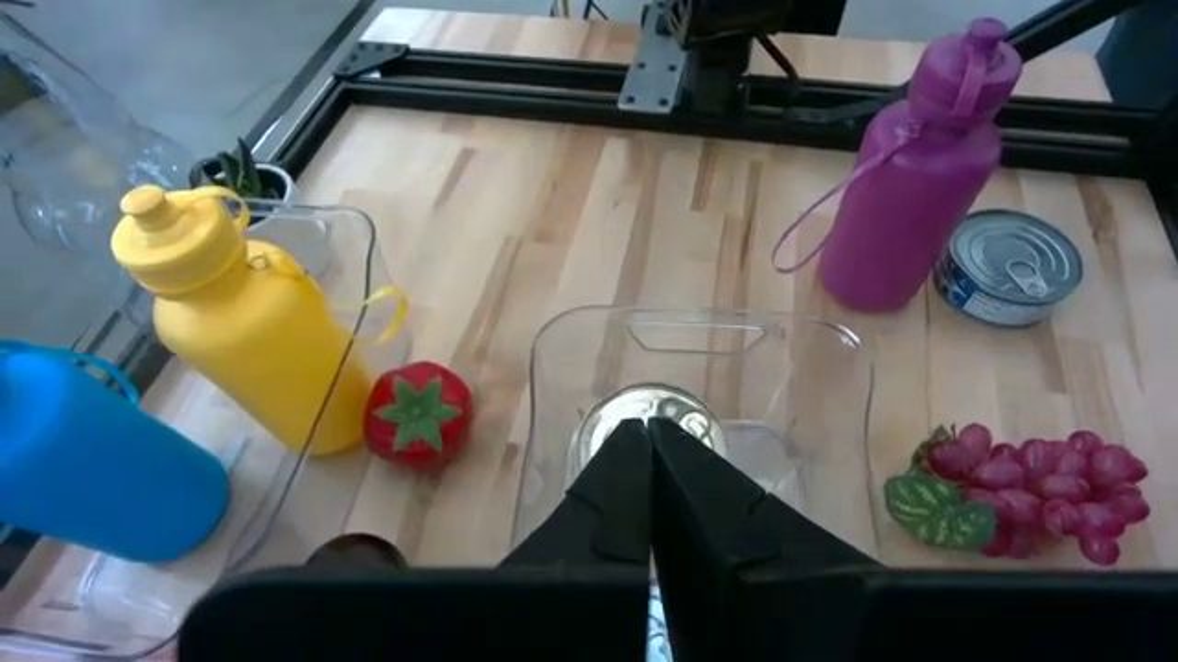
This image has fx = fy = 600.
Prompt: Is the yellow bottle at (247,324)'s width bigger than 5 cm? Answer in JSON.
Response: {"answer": true}

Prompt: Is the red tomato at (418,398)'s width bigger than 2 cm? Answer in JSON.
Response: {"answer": true}

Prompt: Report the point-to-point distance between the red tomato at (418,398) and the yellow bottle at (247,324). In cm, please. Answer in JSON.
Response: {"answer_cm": 9.9}

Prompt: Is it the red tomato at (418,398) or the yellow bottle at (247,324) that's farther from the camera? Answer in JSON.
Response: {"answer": "red tomato"}

